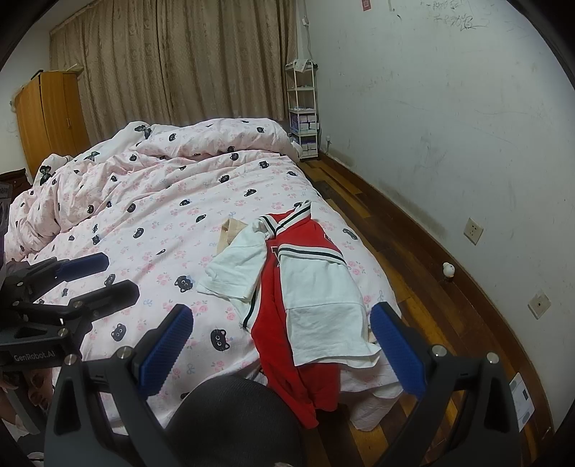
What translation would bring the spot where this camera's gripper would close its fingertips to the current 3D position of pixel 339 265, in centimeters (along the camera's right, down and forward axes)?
(7.4, -0.4, 15.4)

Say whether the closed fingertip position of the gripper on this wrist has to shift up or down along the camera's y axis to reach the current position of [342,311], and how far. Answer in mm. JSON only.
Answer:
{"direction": "down", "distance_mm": 49}

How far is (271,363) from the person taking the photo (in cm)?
25.1

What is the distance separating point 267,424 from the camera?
175mm

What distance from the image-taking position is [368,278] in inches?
12.02

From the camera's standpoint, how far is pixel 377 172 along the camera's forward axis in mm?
1312

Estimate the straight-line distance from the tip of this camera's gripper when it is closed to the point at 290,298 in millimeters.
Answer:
143

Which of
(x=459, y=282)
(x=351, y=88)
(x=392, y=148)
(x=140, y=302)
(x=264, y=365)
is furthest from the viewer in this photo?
(x=351, y=88)

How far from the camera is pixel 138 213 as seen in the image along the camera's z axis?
51.1cm

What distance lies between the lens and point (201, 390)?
21.9 centimetres

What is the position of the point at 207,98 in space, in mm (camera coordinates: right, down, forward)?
(-742, -1409, 1771)

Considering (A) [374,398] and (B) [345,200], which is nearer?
(A) [374,398]

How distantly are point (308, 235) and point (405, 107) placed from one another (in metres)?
1.06

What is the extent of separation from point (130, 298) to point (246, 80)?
229.7cm

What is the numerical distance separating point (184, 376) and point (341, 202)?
1408 millimetres

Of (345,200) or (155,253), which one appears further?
(345,200)

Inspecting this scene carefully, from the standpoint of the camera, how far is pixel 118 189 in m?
0.56

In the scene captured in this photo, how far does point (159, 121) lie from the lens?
1737 millimetres

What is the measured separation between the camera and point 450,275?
2.579ft

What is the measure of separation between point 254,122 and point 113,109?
1.99 m

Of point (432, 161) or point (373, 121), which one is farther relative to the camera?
point (373, 121)

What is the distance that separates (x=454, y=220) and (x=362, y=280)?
0.84m

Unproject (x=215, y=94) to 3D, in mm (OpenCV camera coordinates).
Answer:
(-652, -1432, 1751)

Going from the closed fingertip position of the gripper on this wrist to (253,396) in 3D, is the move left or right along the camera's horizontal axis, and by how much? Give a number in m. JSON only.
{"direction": "left", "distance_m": 0.035}

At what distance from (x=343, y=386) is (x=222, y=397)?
0.600 ft

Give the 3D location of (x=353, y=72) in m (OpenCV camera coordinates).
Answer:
(0.496, -1.155, 1.133)

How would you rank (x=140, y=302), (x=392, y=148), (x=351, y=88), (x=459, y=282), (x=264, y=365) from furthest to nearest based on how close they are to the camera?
(x=351, y=88) > (x=392, y=148) > (x=459, y=282) > (x=140, y=302) > (x=264, y=365)
